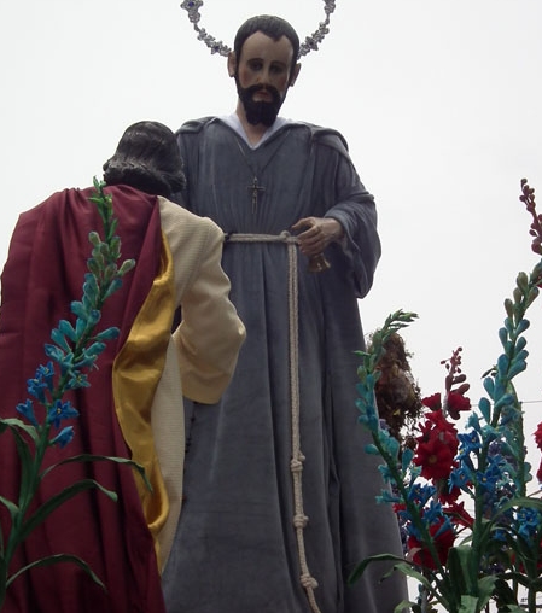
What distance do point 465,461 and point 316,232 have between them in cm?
181

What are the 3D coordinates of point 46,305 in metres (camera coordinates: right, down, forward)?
(-0.69, 0.00, 3.57)

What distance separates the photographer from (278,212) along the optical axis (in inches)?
198

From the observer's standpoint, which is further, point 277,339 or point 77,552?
point 277,339

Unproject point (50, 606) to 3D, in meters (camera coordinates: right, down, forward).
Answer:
(-0.61, 0.83, 3.23)

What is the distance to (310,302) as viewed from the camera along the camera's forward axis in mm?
4978

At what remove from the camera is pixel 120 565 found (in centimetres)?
326

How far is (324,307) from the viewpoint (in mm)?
5027

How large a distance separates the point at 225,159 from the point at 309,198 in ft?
1.36

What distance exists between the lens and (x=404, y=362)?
24.4 ft

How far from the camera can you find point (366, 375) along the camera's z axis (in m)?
3.04

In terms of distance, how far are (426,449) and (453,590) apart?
1.40 feet

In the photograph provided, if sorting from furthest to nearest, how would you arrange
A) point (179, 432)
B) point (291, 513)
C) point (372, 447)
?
point (291, 513), point (179, 432), point (372, 447)

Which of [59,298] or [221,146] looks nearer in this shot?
[59,298]

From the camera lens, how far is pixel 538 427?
309cm

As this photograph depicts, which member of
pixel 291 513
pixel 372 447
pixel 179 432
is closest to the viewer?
pixel 372 447

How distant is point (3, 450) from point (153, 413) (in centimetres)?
48

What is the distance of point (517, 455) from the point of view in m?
3.32

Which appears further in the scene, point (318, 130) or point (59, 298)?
point (318, 130)

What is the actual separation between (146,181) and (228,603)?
63.9 inches

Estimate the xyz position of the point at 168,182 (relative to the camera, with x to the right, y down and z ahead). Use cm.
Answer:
(-37, -44, 416)

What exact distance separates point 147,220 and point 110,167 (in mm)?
389

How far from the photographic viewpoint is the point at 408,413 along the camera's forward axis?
23.3 ft
